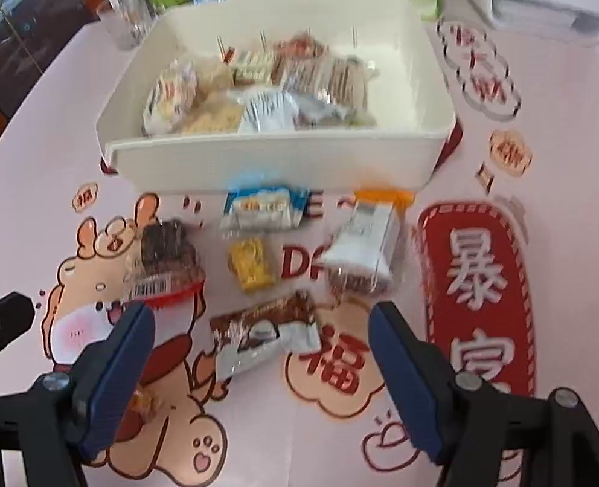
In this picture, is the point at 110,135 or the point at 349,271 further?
the point at 110,135

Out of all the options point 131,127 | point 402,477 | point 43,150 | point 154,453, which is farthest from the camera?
point 43,150

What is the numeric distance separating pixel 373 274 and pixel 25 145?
53.5cm

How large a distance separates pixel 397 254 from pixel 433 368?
0.22m

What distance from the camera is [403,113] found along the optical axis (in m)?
0.36

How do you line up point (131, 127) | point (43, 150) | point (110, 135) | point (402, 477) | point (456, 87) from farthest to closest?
point (43, 150) → point (456, 87) → point (131, 127) → point (110, 135) → point (402, 477)

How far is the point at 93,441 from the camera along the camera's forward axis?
0.211ft

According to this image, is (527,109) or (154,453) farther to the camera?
(527,109)

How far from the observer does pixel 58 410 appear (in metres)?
0.07

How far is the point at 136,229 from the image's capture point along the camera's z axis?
339mm

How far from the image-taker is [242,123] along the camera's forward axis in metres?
0.29

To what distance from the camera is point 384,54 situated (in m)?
0.41

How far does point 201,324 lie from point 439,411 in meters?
0.25

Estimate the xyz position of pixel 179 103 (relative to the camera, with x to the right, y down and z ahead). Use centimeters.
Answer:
(-11.9, -13.9, 33.5)

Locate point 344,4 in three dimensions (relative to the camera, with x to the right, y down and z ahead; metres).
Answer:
(0.061, -0.281, 0.372)

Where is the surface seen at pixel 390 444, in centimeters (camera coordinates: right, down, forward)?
(6.9, 14.6, 23.4)

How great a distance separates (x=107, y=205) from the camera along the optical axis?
35.8cm

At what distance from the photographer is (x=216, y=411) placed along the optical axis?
258 millimetres

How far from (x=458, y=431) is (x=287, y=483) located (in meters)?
0.21

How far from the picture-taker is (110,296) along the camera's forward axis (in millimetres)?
310

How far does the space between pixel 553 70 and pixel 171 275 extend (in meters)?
0.54

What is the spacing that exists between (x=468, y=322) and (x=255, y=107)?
0.808 feet

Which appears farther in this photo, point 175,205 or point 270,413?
point 175,205
